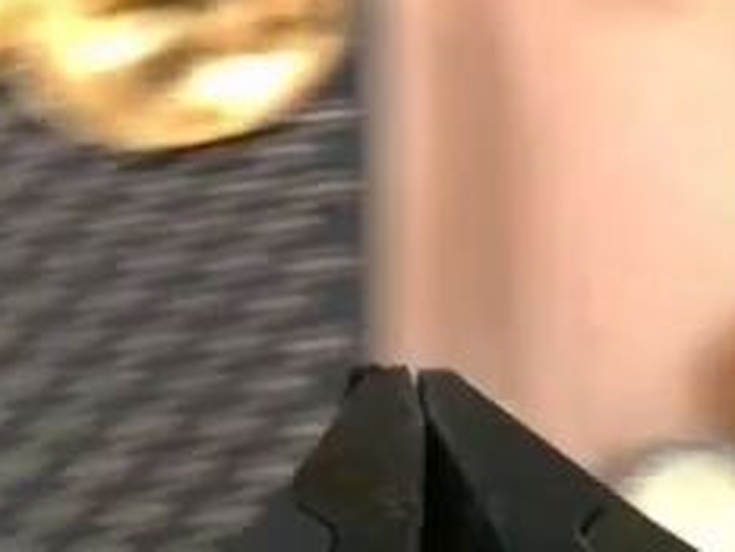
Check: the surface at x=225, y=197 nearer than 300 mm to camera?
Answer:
yes
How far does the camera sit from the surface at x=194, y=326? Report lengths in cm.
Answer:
19.6 cm.
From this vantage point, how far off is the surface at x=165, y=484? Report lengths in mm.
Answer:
It's about 187 mm away.
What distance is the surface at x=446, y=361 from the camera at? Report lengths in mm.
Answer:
Approximately 336 mm.
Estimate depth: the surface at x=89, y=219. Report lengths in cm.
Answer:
The camera is 20.1 cm from the surface at x=89, y=219.
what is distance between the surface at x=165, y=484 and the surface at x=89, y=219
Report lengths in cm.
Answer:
The distance is about 5.5 cm.
